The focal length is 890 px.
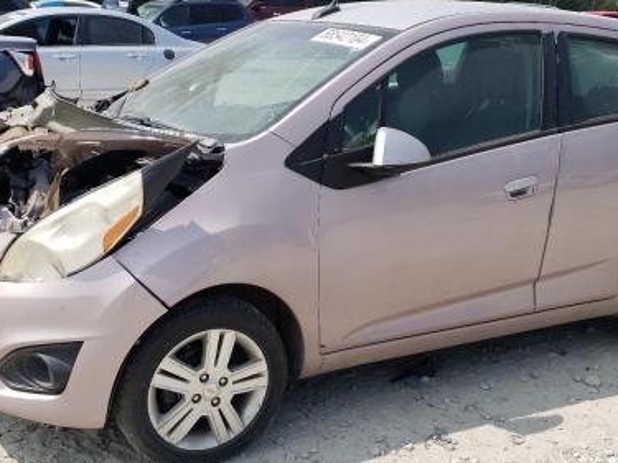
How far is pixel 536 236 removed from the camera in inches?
156

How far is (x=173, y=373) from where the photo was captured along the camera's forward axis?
10.4 feet

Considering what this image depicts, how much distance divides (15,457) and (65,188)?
104 centimetres

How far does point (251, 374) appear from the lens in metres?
3.33

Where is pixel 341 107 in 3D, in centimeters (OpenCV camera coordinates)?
(13, -49, 350)

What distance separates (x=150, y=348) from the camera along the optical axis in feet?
10.1

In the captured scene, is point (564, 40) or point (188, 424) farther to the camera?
point (564, 40)

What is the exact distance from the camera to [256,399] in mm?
3377

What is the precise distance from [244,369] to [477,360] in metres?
1.59

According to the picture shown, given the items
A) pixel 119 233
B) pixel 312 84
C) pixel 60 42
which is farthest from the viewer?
pixel 60 42

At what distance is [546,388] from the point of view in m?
4.20

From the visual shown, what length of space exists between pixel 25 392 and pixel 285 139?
1330 millimetres

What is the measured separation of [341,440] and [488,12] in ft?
6.52

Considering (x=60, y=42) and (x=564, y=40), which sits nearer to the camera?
(x=564, y=40)

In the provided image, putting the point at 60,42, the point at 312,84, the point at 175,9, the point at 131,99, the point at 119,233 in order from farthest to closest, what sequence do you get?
the point at 175,9
the point at 60,42
the point at 131,99
the point at 312,84
the point at 119,233

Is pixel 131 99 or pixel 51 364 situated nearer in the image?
pixel 51 364

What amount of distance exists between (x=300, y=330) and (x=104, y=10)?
9170 mm

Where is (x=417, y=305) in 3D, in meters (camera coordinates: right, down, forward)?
(0.46, 0.31, 3.73)

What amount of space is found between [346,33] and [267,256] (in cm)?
120

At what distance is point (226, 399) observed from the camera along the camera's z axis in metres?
3.30

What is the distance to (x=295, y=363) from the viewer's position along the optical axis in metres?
3.52

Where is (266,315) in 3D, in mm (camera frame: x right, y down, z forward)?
(-165, 322, 3389)

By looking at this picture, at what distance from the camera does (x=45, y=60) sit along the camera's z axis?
35.8 feet
